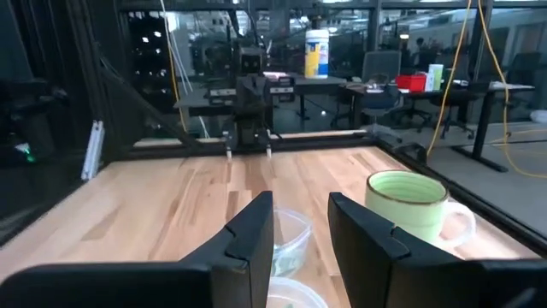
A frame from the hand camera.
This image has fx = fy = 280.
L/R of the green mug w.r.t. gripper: Right.
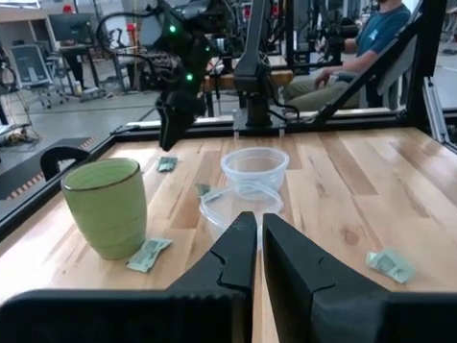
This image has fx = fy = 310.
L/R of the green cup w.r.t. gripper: Left.
